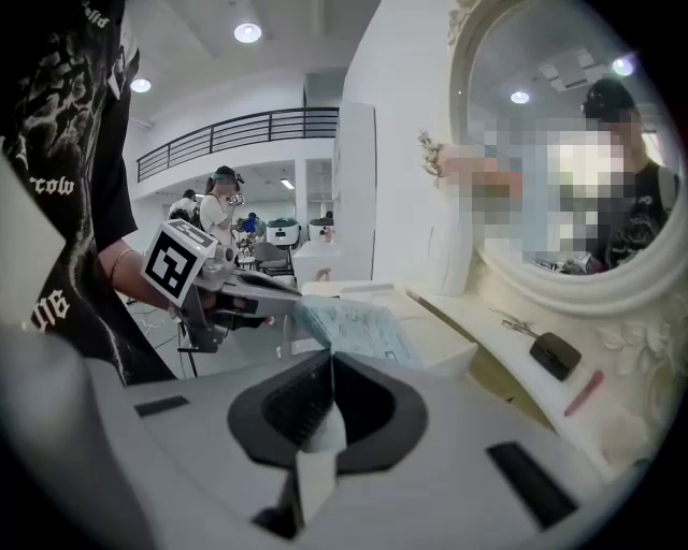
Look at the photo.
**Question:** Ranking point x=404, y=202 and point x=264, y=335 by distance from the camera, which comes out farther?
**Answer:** point x=264, y=335

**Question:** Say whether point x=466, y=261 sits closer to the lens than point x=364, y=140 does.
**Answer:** Yes

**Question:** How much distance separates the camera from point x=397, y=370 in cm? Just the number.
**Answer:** 7.6

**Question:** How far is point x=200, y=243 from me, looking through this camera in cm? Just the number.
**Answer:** 14.4

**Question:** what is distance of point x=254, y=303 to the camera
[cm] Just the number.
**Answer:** 17.3

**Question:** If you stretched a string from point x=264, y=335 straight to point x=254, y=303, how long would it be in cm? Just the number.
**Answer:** 145.4

